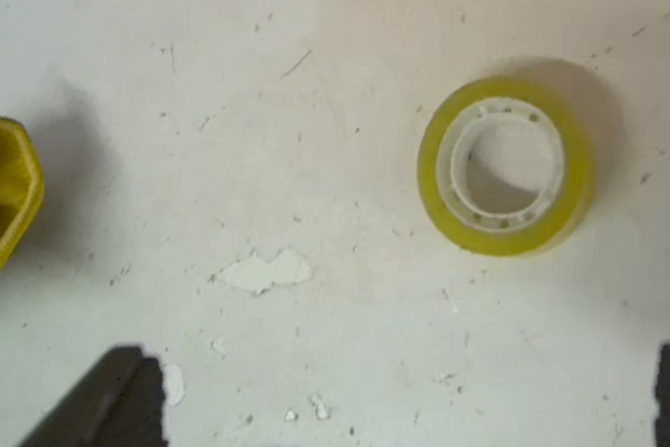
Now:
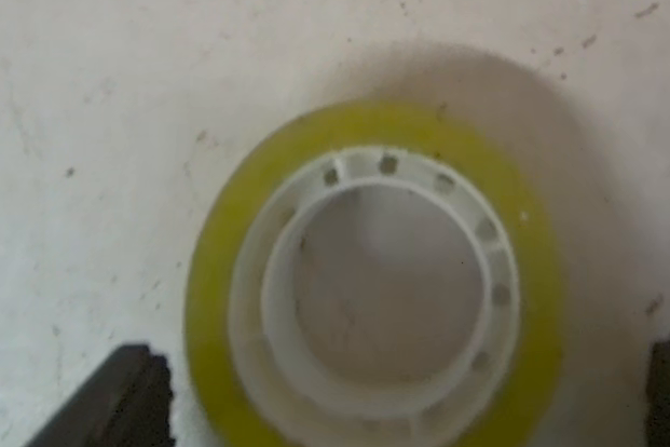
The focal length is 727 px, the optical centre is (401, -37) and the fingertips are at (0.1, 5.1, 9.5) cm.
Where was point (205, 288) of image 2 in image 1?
[425, 164]
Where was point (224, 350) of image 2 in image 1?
[435, 189]
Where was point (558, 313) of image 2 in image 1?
[588, 173]
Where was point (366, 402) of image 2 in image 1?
[499, 213]
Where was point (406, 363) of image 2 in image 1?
[517, 200]
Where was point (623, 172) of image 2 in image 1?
[628, 113]
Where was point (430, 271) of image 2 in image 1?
[530, 160]
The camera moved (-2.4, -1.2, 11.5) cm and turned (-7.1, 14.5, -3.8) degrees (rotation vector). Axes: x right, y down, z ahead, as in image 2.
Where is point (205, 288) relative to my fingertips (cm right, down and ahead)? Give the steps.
Same point in image 1: (425, 164)
Lens distortion: small
Without the rotation = (425, 164) rotated by (7.1, -14.5, 3.8) degrees = (230, 68)
Disparity in y = 68 - 288 = -220 px
Pixels from centre = 68 - (-37) = 105 px
Depth = (focal length * move down - pixels from centre * move ahead) / disparity = (727 * (-1.2) - 105 * 11.5) / (-220) = (-872.4 - 1207.5) / (-220) = -2079.9 / (-220) = 9.5 cm
Right of the camera ~ -2.5 cm
Down from the camera ~ 3.9 cm
Offset = (right, down, depth) - fingertips = (-2.5, 3.9, 9.5) - (0.1, 5.1, 9.5) = (-2.6, -1.2, 0.0) cm
Between the fingers? maybe
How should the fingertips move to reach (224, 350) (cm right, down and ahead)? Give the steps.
Same point in image 1: (435, 189)
Lens distortion: small
Without the rotation = (435, 189) rotated by (7.1, -14.5, 3.8) degrees = (238, 93)
Disparity in y = 93 - 350 = -257 px
Pixels from centre = 93 - (-37) = 130 px
Depth = (focal length * move down - pixels from centre * move ahead) / disparity = (727 * (-1.2) - 130 * 11.5) / (-257) = (-872.4 - 1495) / (-257) = -2367.4 / (-257) = 9.2 cm
Right of the camera ~ -2.2 cm
Down from the camera ~ 4.6 cm
Offset = (right, down, depth) - fingertips = (-2.2, 4.6, 9.2) - (0.1, 5.1, 9.5) = (-2.3, -0.5, -0.3) cm
Between the fingers? maybe
